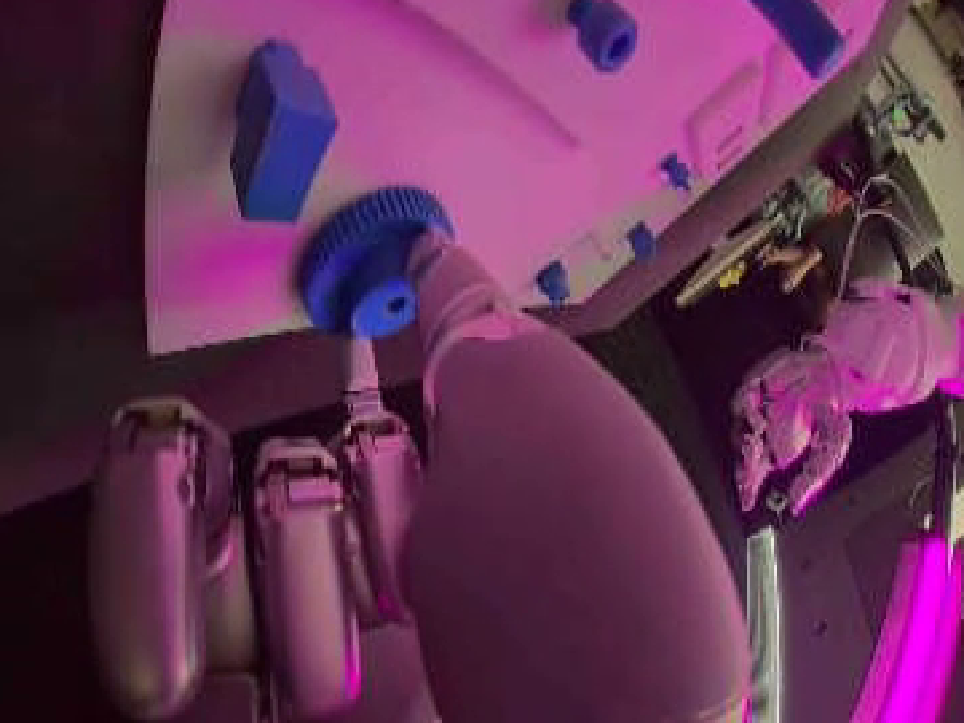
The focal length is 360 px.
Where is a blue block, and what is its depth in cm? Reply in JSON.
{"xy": [287, 121], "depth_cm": 4.8}
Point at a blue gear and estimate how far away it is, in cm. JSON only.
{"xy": [354, 282], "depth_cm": 11.7}
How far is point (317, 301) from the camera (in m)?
0.119
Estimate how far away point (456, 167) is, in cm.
11.6
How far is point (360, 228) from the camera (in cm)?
10.5
